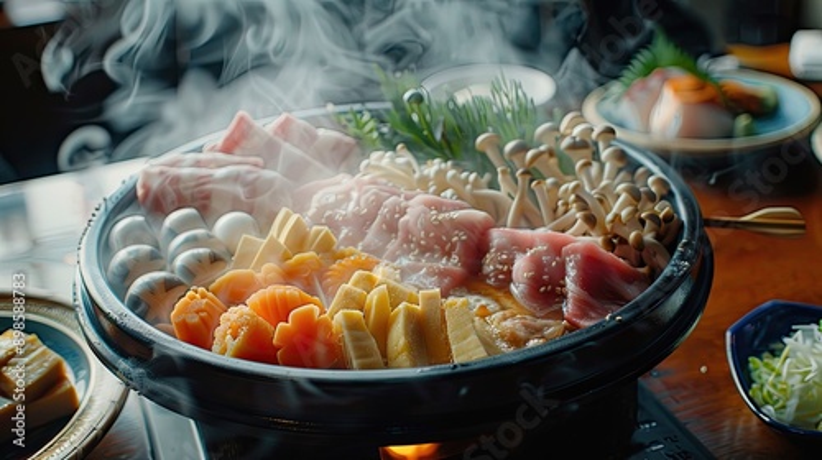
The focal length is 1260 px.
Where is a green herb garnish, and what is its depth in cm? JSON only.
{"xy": [444, 120], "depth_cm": 76.9}
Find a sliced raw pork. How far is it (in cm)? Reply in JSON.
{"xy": [211, 186], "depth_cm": 69.7}
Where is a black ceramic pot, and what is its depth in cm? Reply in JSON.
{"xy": [401, 391], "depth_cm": 52.6}
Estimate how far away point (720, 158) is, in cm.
86.0
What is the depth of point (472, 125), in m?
0.768
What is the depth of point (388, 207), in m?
0.666
